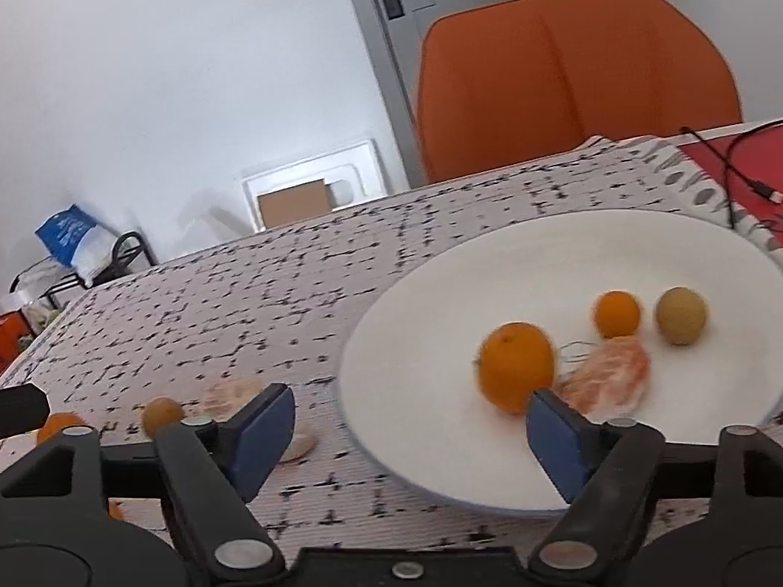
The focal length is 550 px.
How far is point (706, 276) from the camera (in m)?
0.24
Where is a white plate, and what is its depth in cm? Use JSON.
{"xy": [410, 401], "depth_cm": 24.5}
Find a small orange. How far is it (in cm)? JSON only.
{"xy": [517, 357], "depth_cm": 22.0}
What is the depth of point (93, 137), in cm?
175.0
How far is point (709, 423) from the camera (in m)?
0.18
